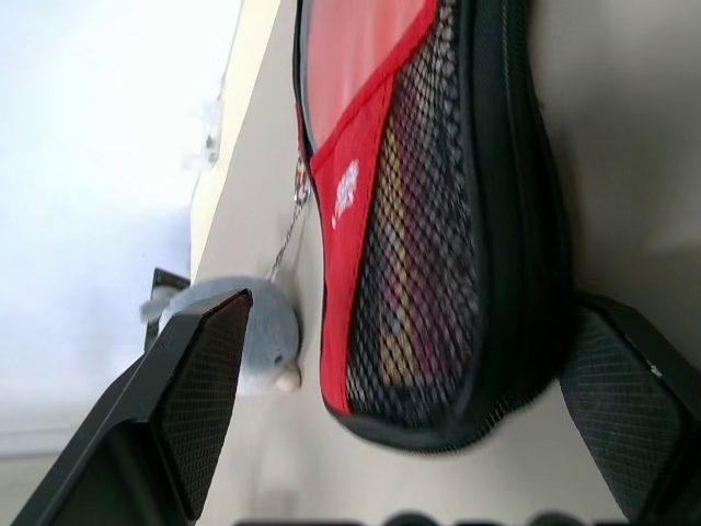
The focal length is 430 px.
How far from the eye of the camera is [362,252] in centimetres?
13.4

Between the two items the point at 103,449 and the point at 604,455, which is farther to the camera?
the point at 604,455

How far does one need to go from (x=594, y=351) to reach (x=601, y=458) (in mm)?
19

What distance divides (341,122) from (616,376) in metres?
0.12

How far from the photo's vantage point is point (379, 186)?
127 millimetres

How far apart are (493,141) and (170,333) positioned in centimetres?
6.9

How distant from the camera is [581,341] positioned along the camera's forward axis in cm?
8.2

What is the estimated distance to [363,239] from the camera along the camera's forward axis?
0.439 feet

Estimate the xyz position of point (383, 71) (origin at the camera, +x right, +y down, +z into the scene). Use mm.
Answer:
(12, -59, 131)

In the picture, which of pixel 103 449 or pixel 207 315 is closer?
pixel 103 449

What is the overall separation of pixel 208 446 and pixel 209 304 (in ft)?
0.09

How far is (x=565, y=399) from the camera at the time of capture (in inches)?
3.44

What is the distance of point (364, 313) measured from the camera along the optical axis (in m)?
0.13

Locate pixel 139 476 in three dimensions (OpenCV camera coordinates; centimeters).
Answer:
(-2.9, 3.0, 6.1)

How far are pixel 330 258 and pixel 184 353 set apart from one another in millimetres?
94

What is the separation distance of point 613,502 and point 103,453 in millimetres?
96

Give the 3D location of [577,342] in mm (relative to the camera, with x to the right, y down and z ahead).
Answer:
(45, 15, 83)

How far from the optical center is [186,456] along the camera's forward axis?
6.7 centimetres

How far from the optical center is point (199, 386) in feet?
0.24

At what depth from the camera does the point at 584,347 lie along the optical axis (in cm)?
8.2

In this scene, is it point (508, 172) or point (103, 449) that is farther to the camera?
point (508, 172)
